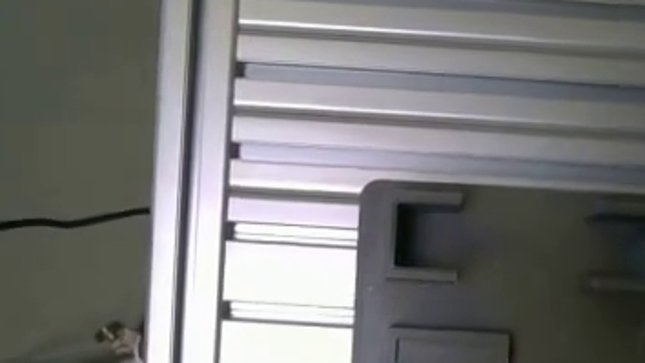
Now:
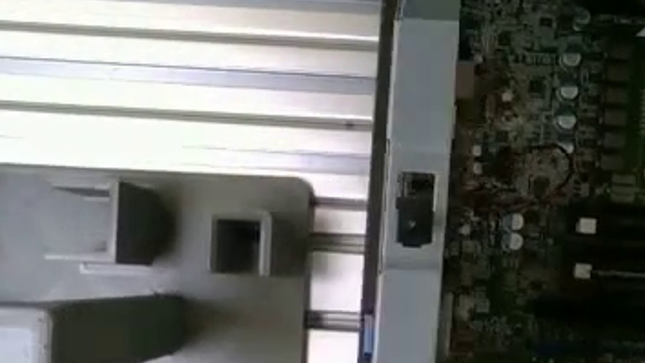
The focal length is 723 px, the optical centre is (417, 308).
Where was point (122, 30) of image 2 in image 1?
[620, 52]
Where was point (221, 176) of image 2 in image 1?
out of view
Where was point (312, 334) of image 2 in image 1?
out of view
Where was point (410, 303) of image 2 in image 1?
out of view
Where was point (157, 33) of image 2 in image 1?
out of view
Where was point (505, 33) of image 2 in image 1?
out of view
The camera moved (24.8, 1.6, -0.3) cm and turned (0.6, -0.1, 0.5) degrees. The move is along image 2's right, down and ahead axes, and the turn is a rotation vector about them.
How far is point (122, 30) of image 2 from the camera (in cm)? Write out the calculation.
Same point in image 1: (620, 52)
Lens distortion: small
Without the rotation = (620, 52) rotated by (-0.6, 0.1, -0.5) degrees = (618, 59)
Shift in x = 618 - 122 = 496 px
Pixels from centre = 618 - 417 = 201 px
Depth = (focal length * move right - pixels from centre * move ahead) / shift = (723 * 24.8 - 201 * (-0.3)) / 496 = (17930.4 - (-60.3)) / 496 = 17990.7 / 496 = 36.3 cm
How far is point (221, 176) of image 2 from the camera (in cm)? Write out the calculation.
Same point in image 1: out of view, so can't triangulate
Depth by eye: about 35.8 cm
